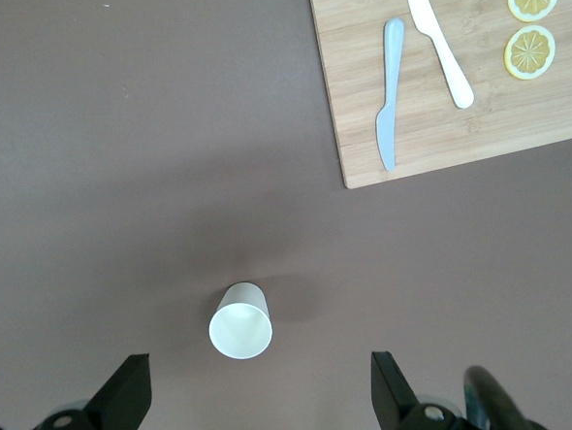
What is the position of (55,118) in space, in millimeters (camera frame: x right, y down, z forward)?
(-280, -117, 454)

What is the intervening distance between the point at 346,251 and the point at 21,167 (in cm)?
43.2

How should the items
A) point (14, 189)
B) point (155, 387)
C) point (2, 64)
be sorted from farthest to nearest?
1. point (155, 387)
2. point (14, 189)
3. point (2, 64)

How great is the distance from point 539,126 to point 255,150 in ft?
1.19

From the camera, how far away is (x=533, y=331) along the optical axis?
0.56m

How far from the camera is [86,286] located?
512 millimetres

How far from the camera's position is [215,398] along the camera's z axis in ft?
1.87

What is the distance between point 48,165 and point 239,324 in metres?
0.32

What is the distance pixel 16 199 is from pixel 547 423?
34.22 inches

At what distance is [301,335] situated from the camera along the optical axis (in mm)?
547

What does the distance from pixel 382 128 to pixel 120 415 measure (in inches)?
16.52

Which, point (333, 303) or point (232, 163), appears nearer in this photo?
point (232, 163)

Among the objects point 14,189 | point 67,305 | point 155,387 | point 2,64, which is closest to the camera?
point 2,64

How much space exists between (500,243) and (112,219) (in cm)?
53.0

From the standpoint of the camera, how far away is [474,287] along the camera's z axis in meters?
0.54

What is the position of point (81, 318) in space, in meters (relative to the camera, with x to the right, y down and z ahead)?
(-0.289, 0.147, 0.525)

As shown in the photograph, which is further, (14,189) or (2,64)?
(14,189)

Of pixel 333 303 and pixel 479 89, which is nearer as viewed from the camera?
pixel 479 89

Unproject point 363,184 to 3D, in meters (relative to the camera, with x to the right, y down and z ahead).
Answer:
(0.098, -0.038, 0.479)

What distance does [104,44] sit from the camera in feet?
1.43

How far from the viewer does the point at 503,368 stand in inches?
22.74

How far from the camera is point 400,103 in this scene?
45.8cm

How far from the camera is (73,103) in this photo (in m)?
0.45
